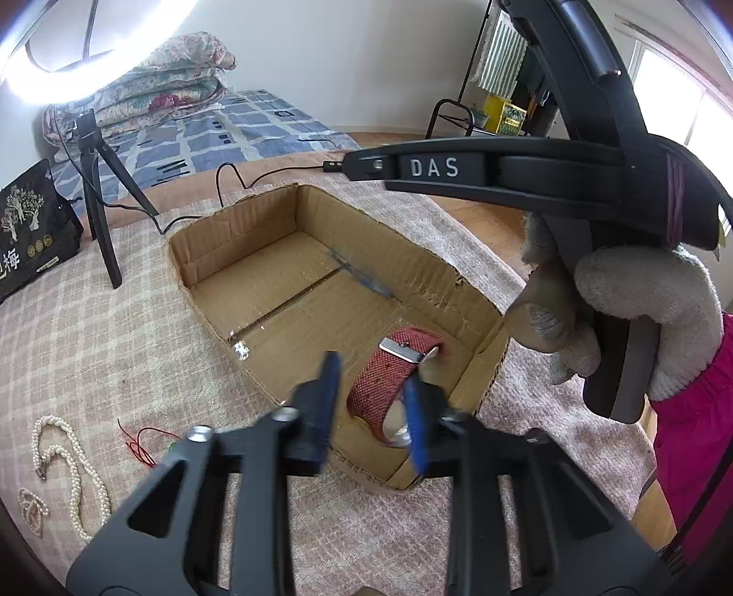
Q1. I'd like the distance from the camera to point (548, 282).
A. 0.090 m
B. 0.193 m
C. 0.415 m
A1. A.

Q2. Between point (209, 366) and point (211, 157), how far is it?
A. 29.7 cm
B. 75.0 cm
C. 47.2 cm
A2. C.

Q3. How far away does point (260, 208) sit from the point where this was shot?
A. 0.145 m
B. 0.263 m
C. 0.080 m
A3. B.

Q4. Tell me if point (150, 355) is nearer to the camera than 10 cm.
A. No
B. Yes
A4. A.

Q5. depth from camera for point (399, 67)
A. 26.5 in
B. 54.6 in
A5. B.

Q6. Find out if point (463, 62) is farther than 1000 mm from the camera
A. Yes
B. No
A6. A.

